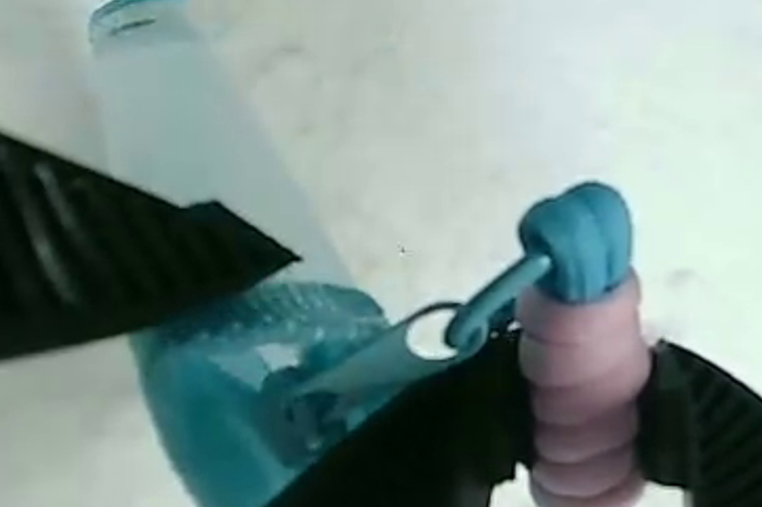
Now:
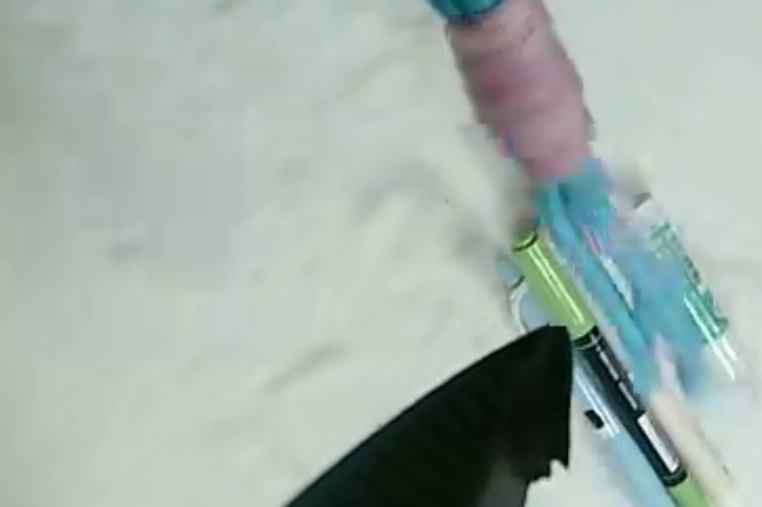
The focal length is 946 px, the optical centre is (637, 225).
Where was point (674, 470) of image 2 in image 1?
out of view
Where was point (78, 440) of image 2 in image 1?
out of view
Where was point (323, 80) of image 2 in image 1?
out of view
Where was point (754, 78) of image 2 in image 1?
out of view
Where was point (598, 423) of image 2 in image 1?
out of view
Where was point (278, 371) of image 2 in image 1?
out of view
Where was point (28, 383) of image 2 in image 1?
out of view
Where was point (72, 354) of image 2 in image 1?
out of view
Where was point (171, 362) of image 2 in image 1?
out of view
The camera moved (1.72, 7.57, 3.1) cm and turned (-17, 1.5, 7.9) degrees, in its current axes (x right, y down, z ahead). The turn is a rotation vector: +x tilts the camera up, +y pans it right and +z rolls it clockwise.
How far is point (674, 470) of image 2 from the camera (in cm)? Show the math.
In image 1: out of view, so can't triangulate
Depth by eye: about 36.6 cm
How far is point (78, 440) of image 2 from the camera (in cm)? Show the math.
In image 1: out of view, so can't triangulate
Depth by eye: about 27.6 cm
